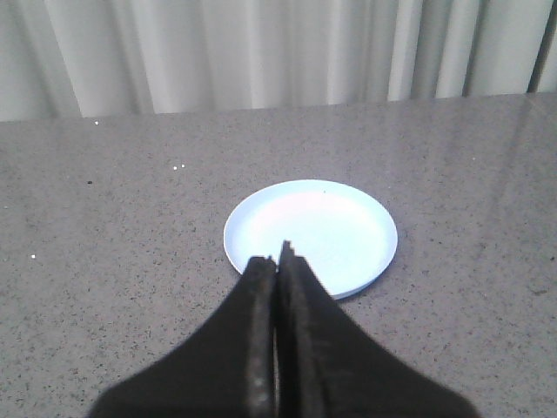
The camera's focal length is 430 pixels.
The straight-line distance between the surface at 332,324 and the surface at 136,241 is 44 cm.
distance from the surface at 236,154 to the surface at 459,34 is roughly 42 cm
The z-distance from the camera to the surface at 462,132 is 64 cm.
From the lens, the surface at 136,241 is about 49 cm away.
The real-world distance between the surface at 508,380 and the surface at 289,231 is approximately 25 cm.
The distance between the lens and the surface at 508,380 is 33 cm.
The camera is separated from the surface at 236,154 by 63 cm.
